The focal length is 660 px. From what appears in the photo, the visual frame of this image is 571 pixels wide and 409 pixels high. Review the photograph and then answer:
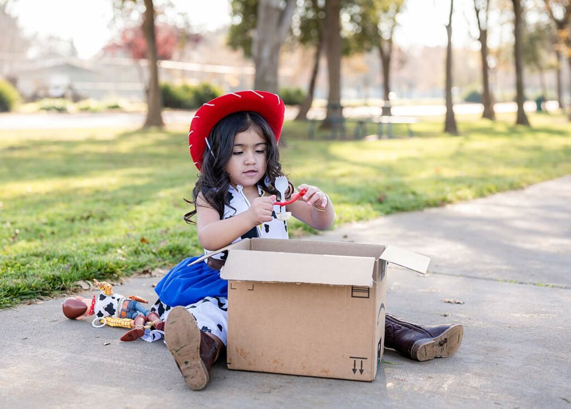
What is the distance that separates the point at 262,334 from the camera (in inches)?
96.6

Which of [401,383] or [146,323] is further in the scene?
[146,323]

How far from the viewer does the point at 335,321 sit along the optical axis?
2.38 meters

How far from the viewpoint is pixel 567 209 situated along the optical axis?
6.42 metres

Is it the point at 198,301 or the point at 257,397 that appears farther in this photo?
the point at 198,301

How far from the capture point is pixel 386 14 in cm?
2664

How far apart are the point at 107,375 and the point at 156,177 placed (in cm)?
644

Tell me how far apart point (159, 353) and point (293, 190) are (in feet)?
3.30

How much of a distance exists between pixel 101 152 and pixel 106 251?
8.00 metres

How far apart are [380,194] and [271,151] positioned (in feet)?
13.2

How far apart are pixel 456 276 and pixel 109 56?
190ft

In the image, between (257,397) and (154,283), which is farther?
(154,283)

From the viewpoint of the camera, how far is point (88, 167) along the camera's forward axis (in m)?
9.79

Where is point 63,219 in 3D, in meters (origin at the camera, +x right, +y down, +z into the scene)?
(-1.89, 0.13, 5.62)

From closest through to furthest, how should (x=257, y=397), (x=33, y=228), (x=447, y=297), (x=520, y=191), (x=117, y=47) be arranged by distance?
(x=257, y=397)
(x=447, y=297)
(x=33, y=228)
(x=520, y=191)
(x=117, y=47)

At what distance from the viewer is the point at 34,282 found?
11.5ft

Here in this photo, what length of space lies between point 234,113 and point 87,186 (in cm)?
519

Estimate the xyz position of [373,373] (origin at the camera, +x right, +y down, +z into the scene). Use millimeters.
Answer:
(317, 610, 2383)

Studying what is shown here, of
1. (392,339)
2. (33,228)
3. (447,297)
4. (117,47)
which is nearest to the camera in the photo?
(392,339)

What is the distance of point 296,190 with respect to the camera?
3215 mm

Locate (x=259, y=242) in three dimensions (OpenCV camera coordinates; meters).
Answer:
(-0.11, 0.16, 2.79)

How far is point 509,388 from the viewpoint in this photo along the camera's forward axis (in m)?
2.36

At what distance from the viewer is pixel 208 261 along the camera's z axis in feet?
9.38
